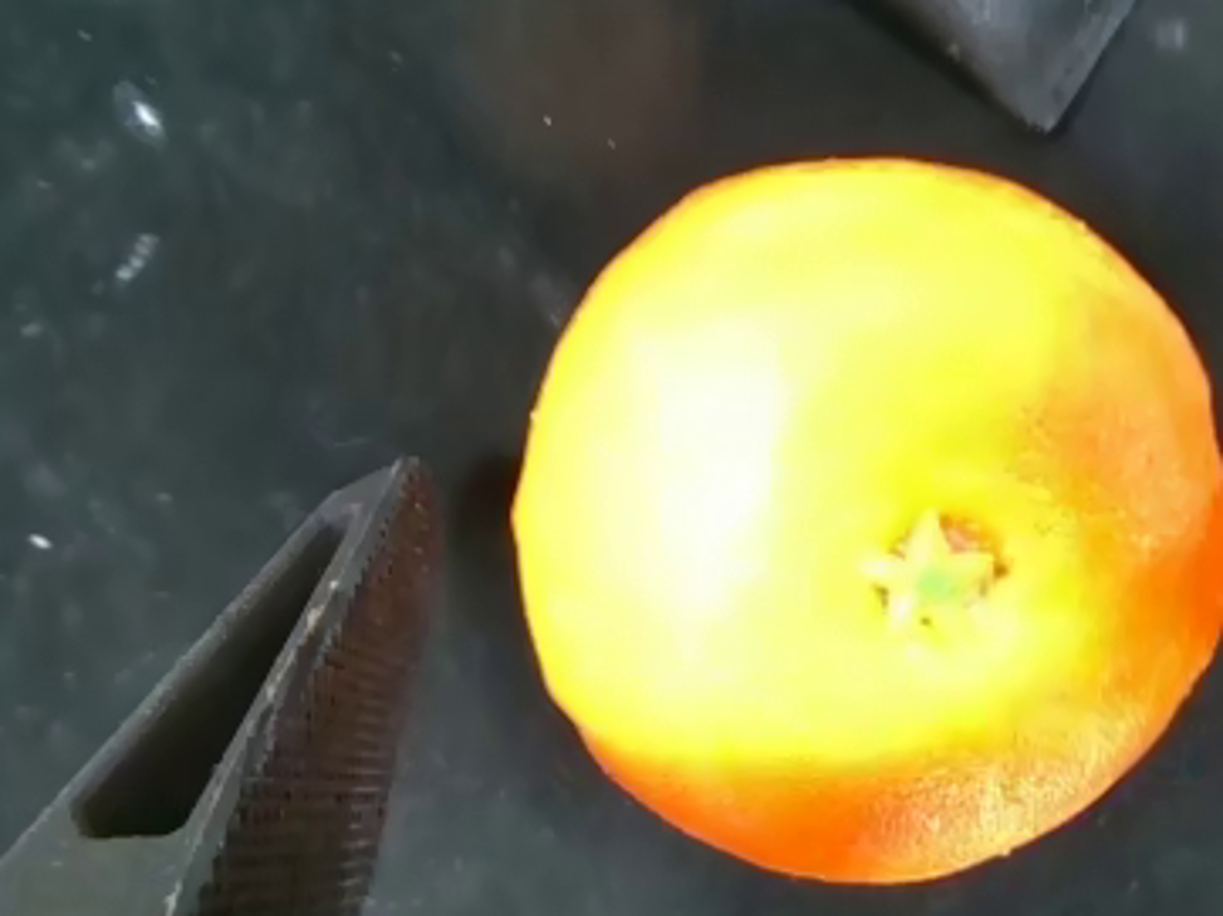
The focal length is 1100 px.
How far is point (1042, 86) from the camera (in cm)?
13.7
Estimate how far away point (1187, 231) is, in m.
0.143
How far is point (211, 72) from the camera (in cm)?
12.3
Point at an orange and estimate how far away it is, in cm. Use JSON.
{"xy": [880, 539], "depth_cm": 8.9}
